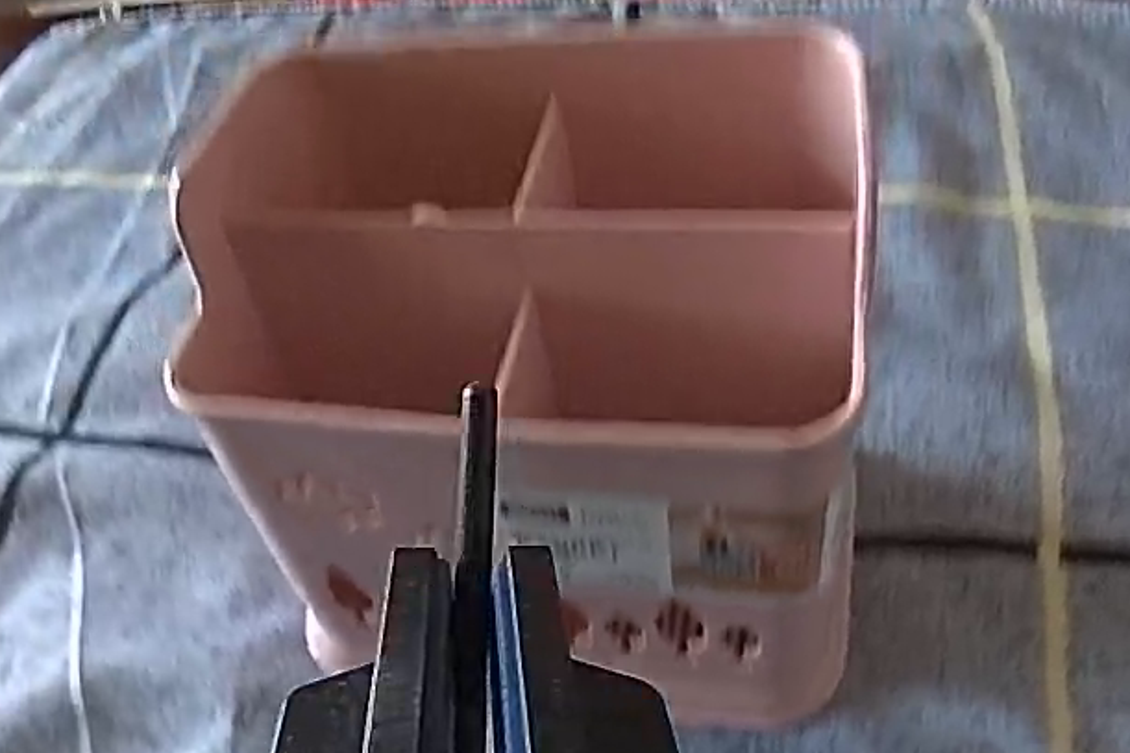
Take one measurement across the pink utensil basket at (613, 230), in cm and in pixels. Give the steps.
Actual span ≈ 15.4 cm
Opposite edges: (177, 351), (864, 380)
Span in pixels = sqrt((864 - 177)^2 + (380 - 351)^2) = 688 px
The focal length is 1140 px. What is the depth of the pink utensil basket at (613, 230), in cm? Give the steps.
Depth = focal length * actual span / span in pixels = 1140 * 15.4 / 688 = 25.5 cm
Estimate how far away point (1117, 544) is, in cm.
27.4
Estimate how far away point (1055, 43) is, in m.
0.450
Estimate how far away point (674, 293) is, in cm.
24.0
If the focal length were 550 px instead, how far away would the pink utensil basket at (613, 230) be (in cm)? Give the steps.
Depth = focal length * actual span / span in pixels = 550 * 15.4 / 688 = 12.3 cm
